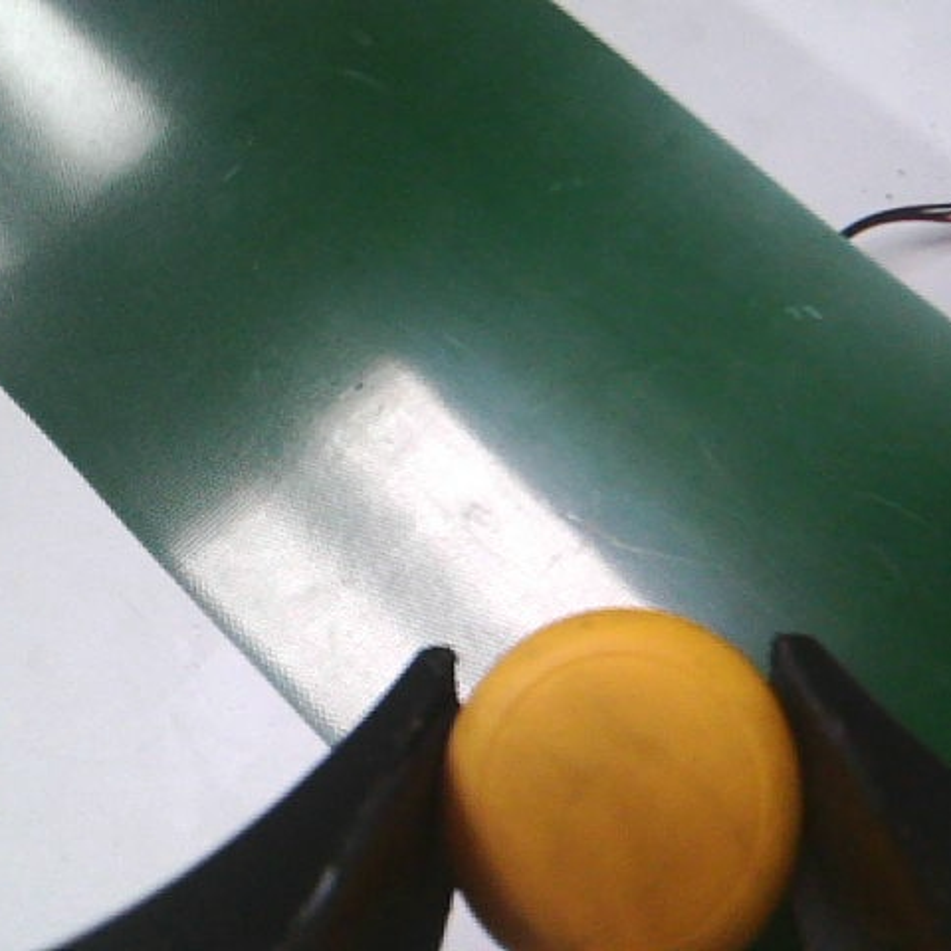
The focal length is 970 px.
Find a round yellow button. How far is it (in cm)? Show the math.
Position in the image: (623, 807)
Edges: (448, 780), (797, 780)
Apparent size = 797 - 448 = 349 px
Real size ≈ 3.5 cm
Distance from the camera = focal length · real size / apparent size = 970 · 3.5 / 349 = 9.7 cm
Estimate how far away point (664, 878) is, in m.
0.092
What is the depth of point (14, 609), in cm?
27.4
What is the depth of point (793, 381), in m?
0.200
